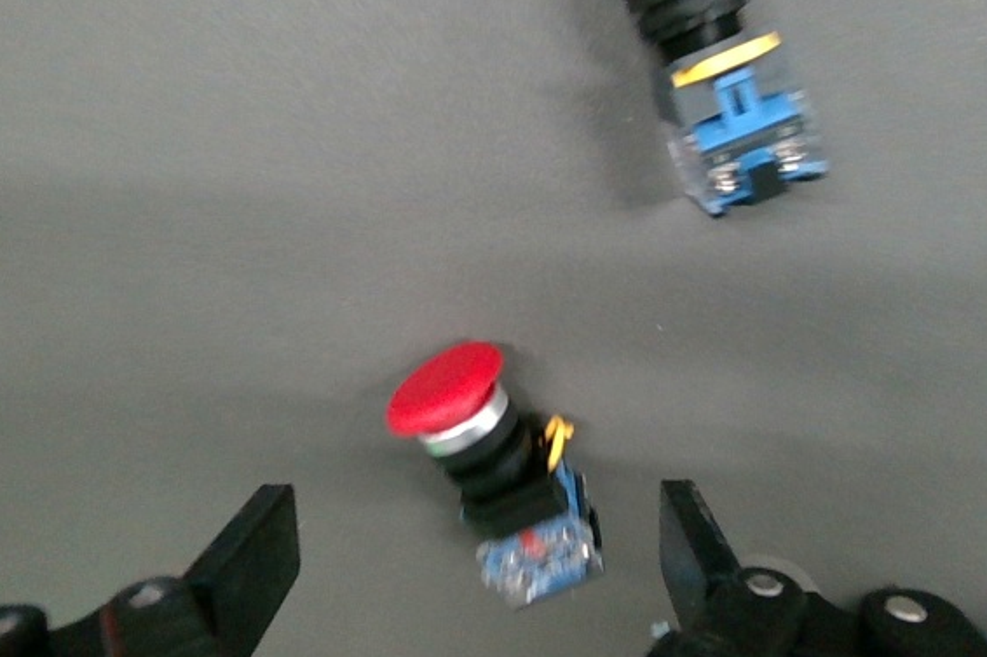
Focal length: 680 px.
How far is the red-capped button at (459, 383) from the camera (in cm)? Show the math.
Real span ≈ 3.7 cm
Edge pixels: (387, 419), (503, 362)
Span in pixels = √((503 - 387)² + (419 - 362)²) = 129 px
Depth = focal length · real span / span in pixels = 680 · 3.7 / 129 = 19.5 cm
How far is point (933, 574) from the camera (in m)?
0.23
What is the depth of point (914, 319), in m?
0.21
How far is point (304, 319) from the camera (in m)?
0.22
